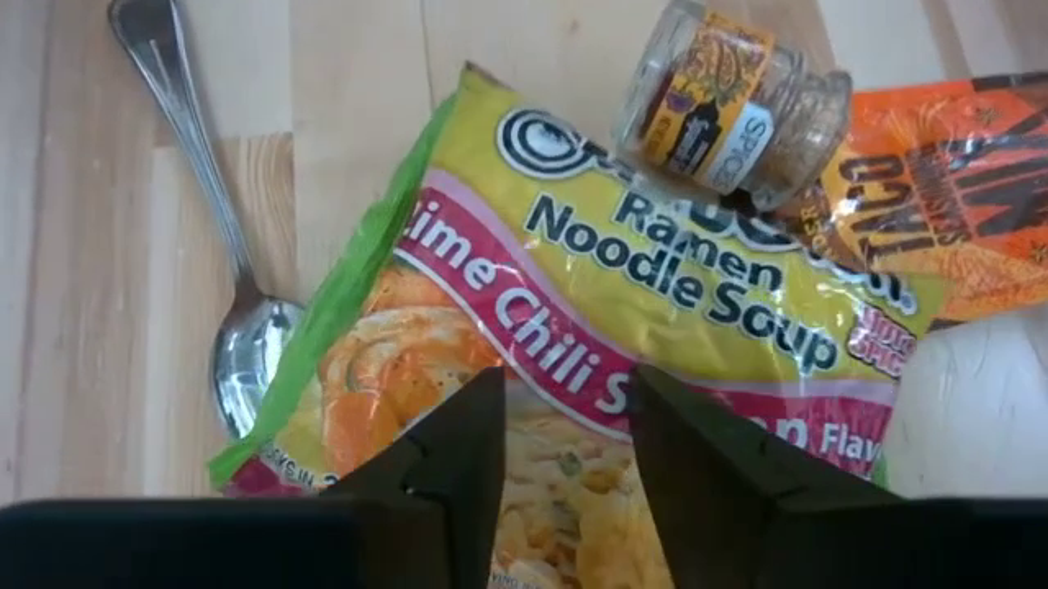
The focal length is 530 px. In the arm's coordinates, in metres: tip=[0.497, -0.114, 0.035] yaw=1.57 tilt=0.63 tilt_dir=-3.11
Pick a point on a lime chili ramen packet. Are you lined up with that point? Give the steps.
Lime chili ramen packet: pixel (623, 329)
Going straight down, the gripper lands at: (576, 392)
Error right in the picture ≈ 0.009 m
Error up in the picture ≈ 0.011 m
Picture right, in the arm's axes = (cos(yaw), sin(yaw)) = (cos(1.57), sin(1.57)) = (0.001, 1.000)
Picture up, in the arm's axes = (-sin(yaw), cos(yaw)) = (-1.000, 0.001)
Move = error right * picture right + error up * picture up = 0.009 * (0.001, 1.000) + 0.011 * (-1.000, 0.001) = (-0.011, 0.009) m
Target = tip + move = (0.497, -0.114) + (-0.011, 0.009) = (0.486, -0.105) m
Distance to move = sqrt((-0.011)^2 + 0.009^2) = 0.014 m
Lined up (within 0.02 m)? 0.014 < 0.02, so yes
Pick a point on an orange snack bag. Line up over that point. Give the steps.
Orange snack bag: pixel (950, 197)
Going straight down, the gripper lands at: (576, 392)
Error right in the picture ≈ 0.111 m
Error up in the picture ≈ 0.058 m
Picture right, in the arm's axes = (cos(yaw), sin(yaw)) = (cos(1.57), sin(1.57)) = (0.001, 1.000)
Picture up, in the arm's axes = (-sin(yaw), cos(yaw)) = (-1.000, 0.001)
Move = error right * picture right + error up * picture up = 0.111 * (0.001, 1.000) + 0.058 * (-1.000, 0.001) = (-0.058, 0.111) m
Target = tip + move = (0.497, -0.114) + (-0.058, 0.111) = (0.439, -0.003) m
Distance to move = sqrt((-0.058)^2 + 0.111^2) = 0.125 m
Lined up already (within 0.02 m)? 0.125 >= 0.02, so no
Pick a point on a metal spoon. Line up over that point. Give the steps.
Metal spoon: pixel (254, 354)
Going straight down, the gripper lands at: (576, 392)
Error right in the picture ≈ -0.084 m
Error up in the picture ≈ 0.013 m
Picture right, in the arm's axes = (cos(yaw), sin(yaw)) = (cos(1.57), sin(1.57)) = (0.001, 1.000)
Picture up, in the arm's axes = (-sin(yaw), cos(yaw)) = (-1.000, 0.001)
Move = error right * picture right + error up * picture up = -0.084 * (0.001, 1.000) + 0.013 * (-1.000, 0.001) = (-0.013, -0.084) m
Target = tip + move = (0.497, -0.114) + (-0.013, -0.084) = (0.484, -0.198) m
Distance to move = sqrt((-0.013)^2 + (-0.084)^2) = 0.085 m
Lined up already (within 0.02 m)? 0.085 >= 0.02, so no
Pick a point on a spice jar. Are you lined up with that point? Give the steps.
Spice jar: pixel (732, 102)
Going straight down, the gripper lands at: (576, 392)
Error right in the picture ≈ 0.039 m
Error up in the picture ≈ 0.068 m
Picture right, in the arm's axes = (cos(yaw), sin(yaw)) = (cos(1.57), sin(1.57)) = (0.001, 1.000)
Picture up, in the arm's axes = (-sin(yaw), cos(yaw)) = (-1.000, 0.001)
Move = error right * picture right + error up * picture up = 0.039 * (0.001, 1.000) + 0.068 * (-1.000, 0.001) = (-0.068, 0.039) m
Target = tip + move = (0.497, -0.114) + (-0.068, 0.039) = (0.429, -0.075) m
Distance to move = sqrt((-0.068)^2 + 0.039^2) = 0.078 m
Lined up (within 0.02 m)? 0.078 >= 0.02, so no
